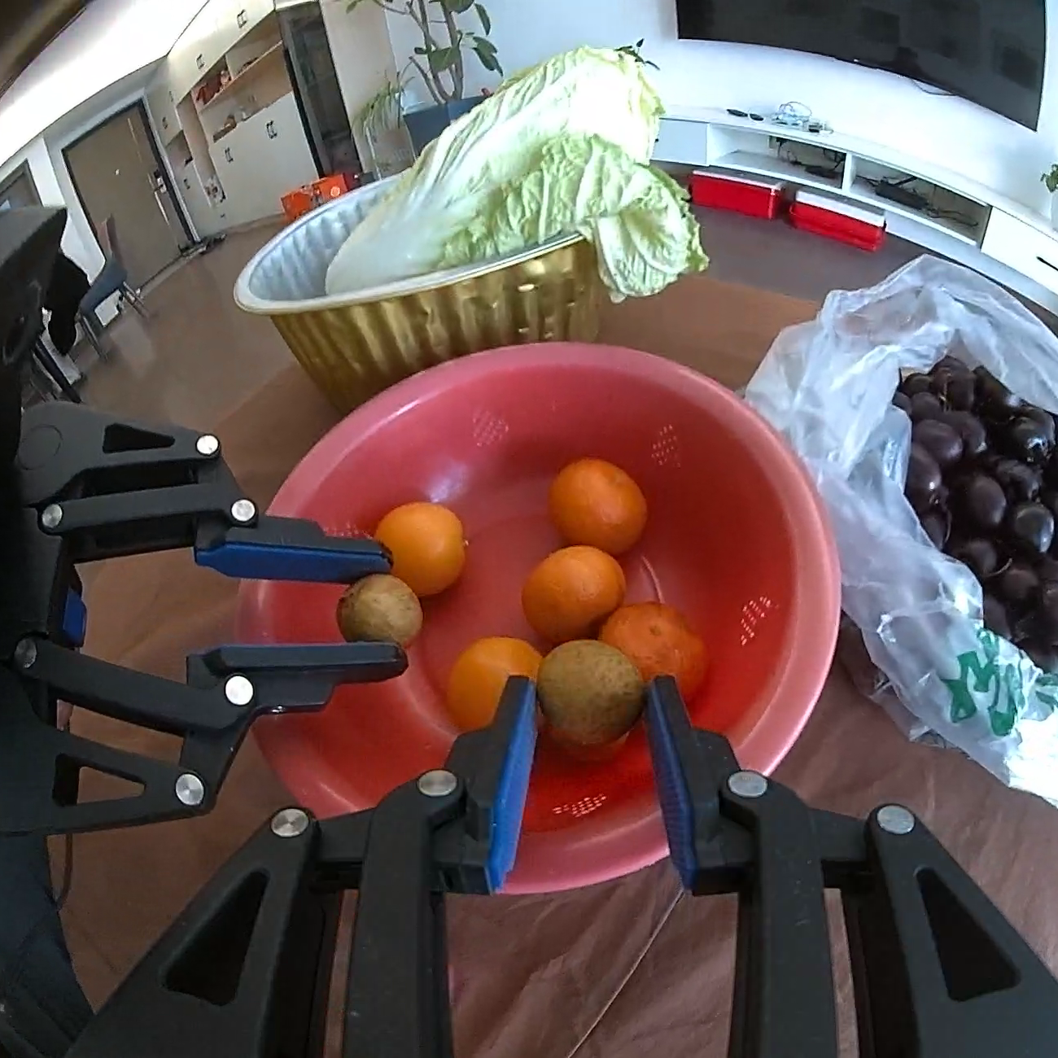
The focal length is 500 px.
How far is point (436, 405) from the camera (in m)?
0.193
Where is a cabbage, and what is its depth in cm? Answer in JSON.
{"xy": [553, 155], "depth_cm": 14.9}
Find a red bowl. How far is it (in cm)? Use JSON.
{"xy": [476, 435], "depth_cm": 20.7}
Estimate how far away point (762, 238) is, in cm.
137.6
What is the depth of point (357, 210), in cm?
27.8
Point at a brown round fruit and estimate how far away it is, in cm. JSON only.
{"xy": [589, 688], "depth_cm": 11.9}
